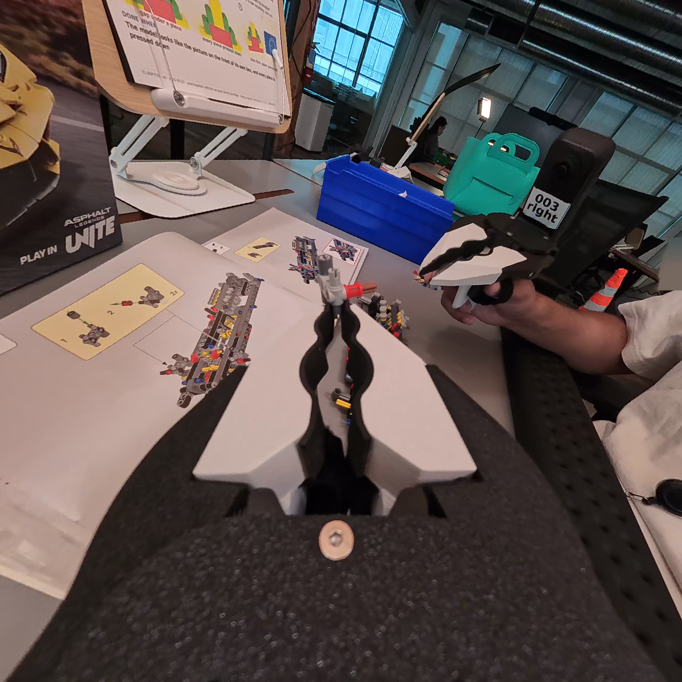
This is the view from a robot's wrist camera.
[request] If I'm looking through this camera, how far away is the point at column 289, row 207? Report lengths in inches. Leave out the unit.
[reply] 22.6
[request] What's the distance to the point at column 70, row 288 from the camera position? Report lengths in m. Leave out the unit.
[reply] 0.222
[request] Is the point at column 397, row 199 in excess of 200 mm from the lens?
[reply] Yes.
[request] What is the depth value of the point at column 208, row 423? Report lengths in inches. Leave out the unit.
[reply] 3.0
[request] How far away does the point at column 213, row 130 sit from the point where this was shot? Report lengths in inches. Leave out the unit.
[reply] 143.3
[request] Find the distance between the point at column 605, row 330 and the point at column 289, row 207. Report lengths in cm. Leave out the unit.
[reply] 55.7
